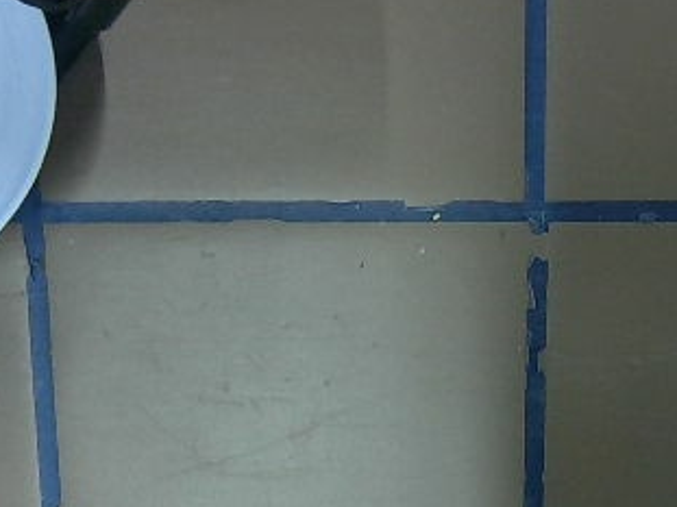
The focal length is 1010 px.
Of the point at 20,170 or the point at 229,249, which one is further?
the point at 229,249

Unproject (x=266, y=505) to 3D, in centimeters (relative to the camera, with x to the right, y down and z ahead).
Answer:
(-3.6, 12.7, 50.6)

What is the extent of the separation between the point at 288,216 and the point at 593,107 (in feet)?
0.50

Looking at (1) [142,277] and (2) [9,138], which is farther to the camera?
(1) [142,277]

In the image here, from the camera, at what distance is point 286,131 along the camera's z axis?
491mm

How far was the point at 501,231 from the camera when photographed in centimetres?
48.5

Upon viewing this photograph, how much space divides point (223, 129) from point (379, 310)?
113 mm

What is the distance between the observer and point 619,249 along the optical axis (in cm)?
48.0

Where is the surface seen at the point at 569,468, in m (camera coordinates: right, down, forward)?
(0.115, 0.107, 0.490)

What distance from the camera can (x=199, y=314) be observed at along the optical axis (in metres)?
0.50

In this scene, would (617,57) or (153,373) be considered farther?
(153,373)

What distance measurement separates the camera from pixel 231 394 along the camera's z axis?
0.50 m

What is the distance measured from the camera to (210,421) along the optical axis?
505 mm

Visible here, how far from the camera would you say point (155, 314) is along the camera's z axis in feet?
1.65

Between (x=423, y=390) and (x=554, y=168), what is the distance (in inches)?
4.92

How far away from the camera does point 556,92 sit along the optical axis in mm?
477

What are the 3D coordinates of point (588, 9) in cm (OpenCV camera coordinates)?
(11.6, -11.3, 47.3)

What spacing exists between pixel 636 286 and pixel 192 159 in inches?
8.72

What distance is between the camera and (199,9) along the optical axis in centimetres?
49.1

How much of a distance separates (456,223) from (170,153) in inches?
5.48

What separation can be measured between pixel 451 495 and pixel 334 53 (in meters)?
0.22
